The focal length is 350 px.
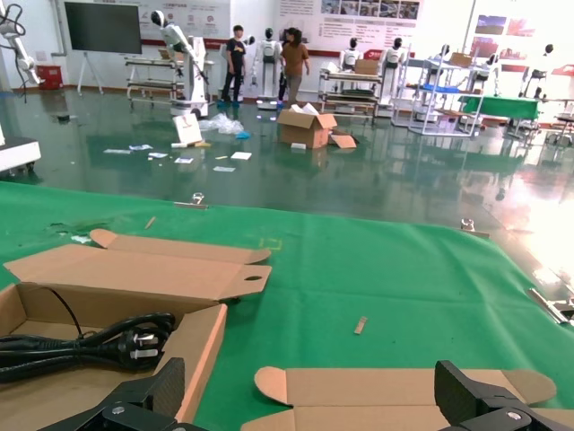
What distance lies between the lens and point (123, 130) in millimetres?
4185

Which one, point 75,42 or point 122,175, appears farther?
point 75,42

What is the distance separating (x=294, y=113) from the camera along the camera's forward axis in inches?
161.65

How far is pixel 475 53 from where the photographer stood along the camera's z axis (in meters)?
4.952

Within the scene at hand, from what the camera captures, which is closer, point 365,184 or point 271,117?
point 365,184

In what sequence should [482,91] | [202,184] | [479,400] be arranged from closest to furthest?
[479,400]
[202,184]
[482,91]

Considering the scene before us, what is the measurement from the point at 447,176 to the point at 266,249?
10.951 feet

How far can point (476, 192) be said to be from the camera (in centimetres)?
314.6

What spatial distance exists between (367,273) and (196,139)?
3692 mm

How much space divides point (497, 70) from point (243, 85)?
3750 mm

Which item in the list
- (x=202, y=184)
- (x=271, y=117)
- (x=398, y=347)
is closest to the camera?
(x=398, y=347)

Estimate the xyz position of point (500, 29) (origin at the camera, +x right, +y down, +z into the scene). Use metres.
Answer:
(3.010, -2.689, 4.953)

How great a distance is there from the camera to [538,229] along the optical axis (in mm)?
2537

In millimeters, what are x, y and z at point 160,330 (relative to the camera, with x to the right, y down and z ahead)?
(-138, 122, 378)

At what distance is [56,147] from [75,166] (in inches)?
23.89

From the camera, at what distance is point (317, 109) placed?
558.2cm

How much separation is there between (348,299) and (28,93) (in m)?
6.725

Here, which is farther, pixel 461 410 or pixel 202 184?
pixel 202 184

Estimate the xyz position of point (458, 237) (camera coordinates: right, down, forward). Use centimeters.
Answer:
(33.5, 3.9, 68.9)

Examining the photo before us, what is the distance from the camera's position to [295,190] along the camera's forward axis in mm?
2964

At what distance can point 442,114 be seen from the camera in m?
4.947

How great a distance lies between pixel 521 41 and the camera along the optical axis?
4943mm

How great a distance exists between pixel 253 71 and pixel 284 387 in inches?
230.74
